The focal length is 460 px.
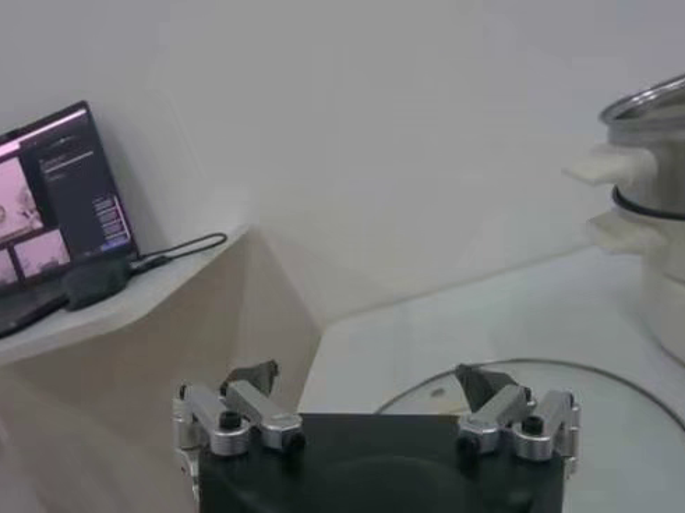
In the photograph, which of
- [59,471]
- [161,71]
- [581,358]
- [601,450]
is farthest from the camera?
[59,471]

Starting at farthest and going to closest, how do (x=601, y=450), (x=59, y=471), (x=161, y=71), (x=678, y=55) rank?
(x=59, y=471)
(x=161, y=71)
(x=678, y=55)
(x=601, y=450)

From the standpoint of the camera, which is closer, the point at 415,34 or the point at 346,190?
the point at 415,34

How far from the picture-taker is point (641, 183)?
0.34m

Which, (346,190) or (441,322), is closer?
(441,322)

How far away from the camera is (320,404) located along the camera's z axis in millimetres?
544

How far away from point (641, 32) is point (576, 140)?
0.483 feet

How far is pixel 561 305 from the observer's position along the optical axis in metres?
0.55

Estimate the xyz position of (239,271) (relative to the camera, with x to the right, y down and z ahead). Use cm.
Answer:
(-17.0, 2.4, 76.1)

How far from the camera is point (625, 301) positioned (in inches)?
19.90

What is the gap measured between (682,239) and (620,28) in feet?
1.29

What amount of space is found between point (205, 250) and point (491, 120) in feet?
1.40

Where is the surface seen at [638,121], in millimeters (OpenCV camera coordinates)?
(213, -97, 323)

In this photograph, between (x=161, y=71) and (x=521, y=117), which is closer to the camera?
(x=521, y=117)

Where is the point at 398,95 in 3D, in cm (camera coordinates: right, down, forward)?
(7.9, -22.7, 64.5)

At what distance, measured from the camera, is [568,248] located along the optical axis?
668mm

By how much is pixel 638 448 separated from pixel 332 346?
1.356 ft

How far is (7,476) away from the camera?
840 mm

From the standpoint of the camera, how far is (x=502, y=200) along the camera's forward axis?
0.66 metres

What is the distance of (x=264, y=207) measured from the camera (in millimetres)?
724

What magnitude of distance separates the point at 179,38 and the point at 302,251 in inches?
14.20

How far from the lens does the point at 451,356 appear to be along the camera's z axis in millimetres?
537

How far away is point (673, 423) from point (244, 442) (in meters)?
0.35
